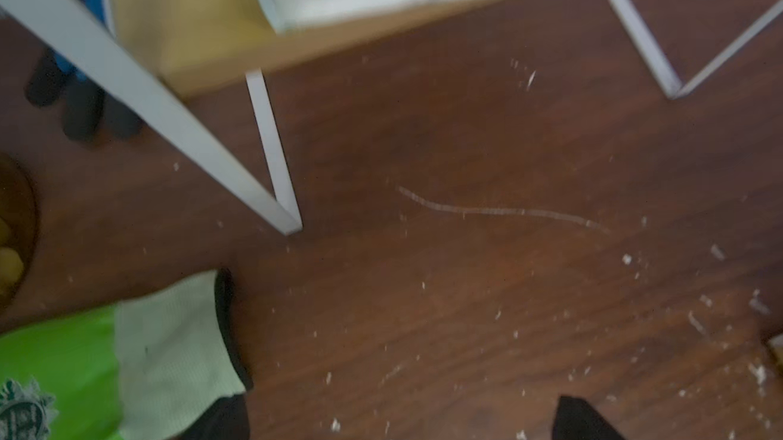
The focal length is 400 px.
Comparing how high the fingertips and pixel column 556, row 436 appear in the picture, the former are higher.
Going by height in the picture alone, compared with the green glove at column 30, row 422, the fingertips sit higher.
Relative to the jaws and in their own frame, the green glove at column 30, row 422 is 19.0 centimetres to the left, 11.7 centimetres down and 7.1 centimetres forward.
